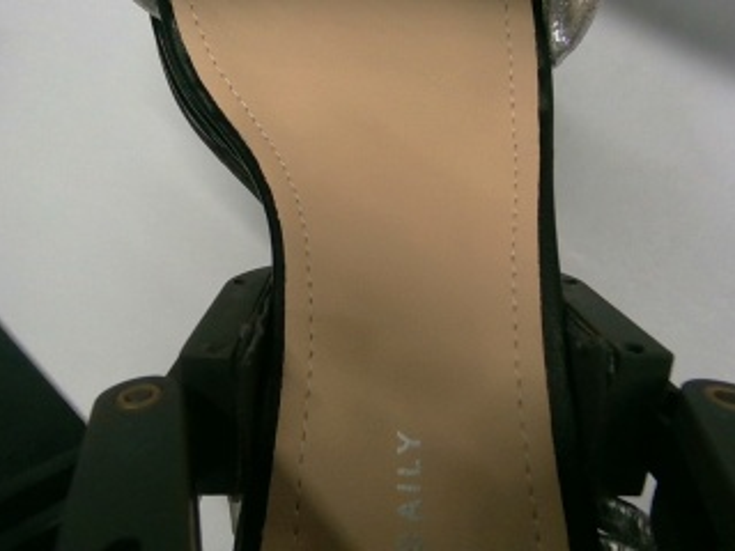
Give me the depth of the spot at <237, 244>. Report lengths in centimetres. around 18.8cm
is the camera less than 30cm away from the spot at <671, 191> yes
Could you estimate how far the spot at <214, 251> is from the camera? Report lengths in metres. around 0.190m
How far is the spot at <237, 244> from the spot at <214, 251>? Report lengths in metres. around 0.010m
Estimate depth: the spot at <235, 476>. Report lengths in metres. around 0.070m
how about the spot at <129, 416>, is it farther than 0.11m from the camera no
